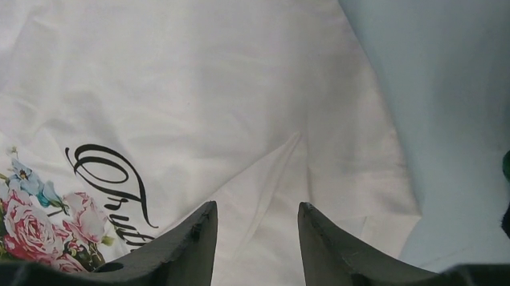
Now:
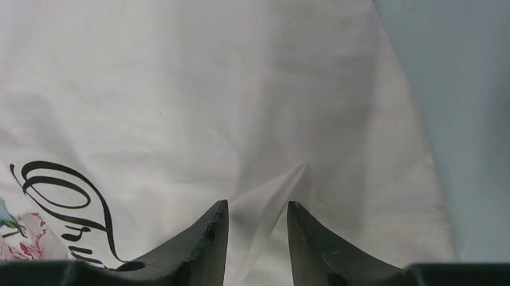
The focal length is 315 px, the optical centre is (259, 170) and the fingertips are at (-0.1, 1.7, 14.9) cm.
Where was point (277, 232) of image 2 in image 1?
[279, 195]
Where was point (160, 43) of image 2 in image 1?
[190, 49]
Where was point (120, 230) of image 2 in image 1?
[152, 200]
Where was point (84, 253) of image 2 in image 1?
[122, 220]
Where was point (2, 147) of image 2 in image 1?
[60, 134]
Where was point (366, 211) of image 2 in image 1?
[346, 170]
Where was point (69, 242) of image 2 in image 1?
[110, 211]
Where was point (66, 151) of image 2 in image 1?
[110, 137]
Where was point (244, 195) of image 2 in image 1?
[252, 165]
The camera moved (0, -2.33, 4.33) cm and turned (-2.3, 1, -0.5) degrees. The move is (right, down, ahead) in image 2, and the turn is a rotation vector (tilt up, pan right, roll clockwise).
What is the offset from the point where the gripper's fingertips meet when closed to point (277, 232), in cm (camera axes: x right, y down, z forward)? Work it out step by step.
Match in image 1: (279, 195)
Lens distortion: small
Corrected for the turn = (279, 195) rotated by (2.3, -1, 0.5) degrees = (273, 182)
Disparity in y = 182 - 232 = -50 px
Pixels from centre = 182 - 170 = 12 px
Depth = (focal length * move down - pixels from centre * move ahead) / disparity = (315 * (-2.33) - 12 * 4.33) / (-50) = (-733.95 - 51.96) / (-50) = -785.91 / (-50) = 15.7 cm
Right of the camera = (x - centre x) * depth / focal length = (277 - 259) * 15.7 / 315 = 0.9 cm
Down from the camera = (y - centre y) * depth / focal length = (232 - 170) * 15.7 / 315 = 3.1 cm
Offset = (right, down, depth) - fingertips = (0.9, 3.1, 15.7) - (-0.1, 1.7, 14.9) = (1.0, 1.4, 0.8) cm
Between the fingers? maybe
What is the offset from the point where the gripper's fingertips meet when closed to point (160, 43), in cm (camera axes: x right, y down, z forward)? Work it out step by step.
Match in image 1: (190, 49)
Lens distortion: small
Corrected for the turn = (190, 49) rotated by (2.3, -1, 0.5) degrees = (184, 33)
Disparity in x = 184 - 160 = 24 px
Pixels from centre = 184 - 259 = -75 px
Depth = (focal length * move right - pixels from centre * move ahead) / disparity = (315 * 0 - (-75) * 4.33) / 24 = (0 - (-324.75)) / 24 = 324.75 / 24 = 13.5 cm
Right of the camera = (x - centre x) * depth / focal length = (160 - 259) * 13.5 / 315 = -4.2 cm
Down from the camera = (y - centre y) * depth / focal length = (43 - 170) * 13.5 / 315 = -5.4 cm
Offset = (right, down, depth) - fingertips = (-4.2, -5.4, 13.5) - (-0.1, 1.7, 14.9) = (-4.1, -7.1, -1.4) cm
Between the fingers? no
